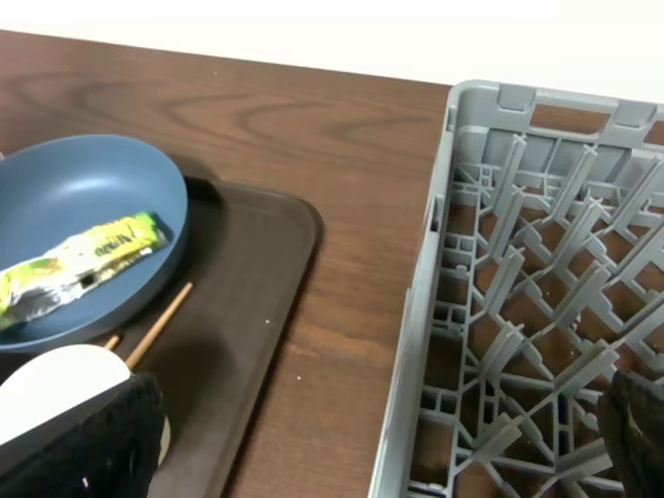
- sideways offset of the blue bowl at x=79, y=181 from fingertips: left 27.5 cm
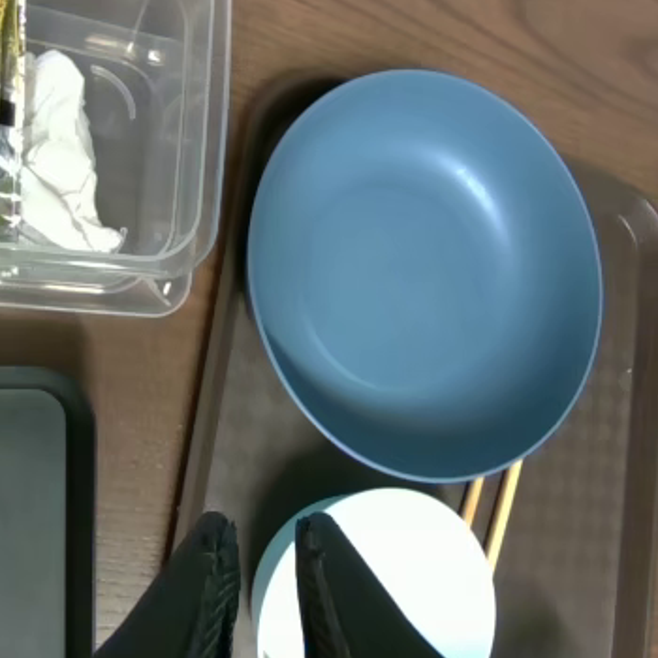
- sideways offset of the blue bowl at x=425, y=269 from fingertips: right 9.4 cm
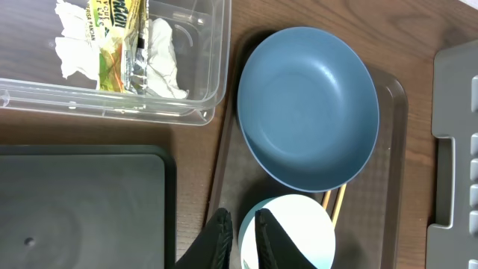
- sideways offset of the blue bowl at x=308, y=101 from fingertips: right 9.6 cm
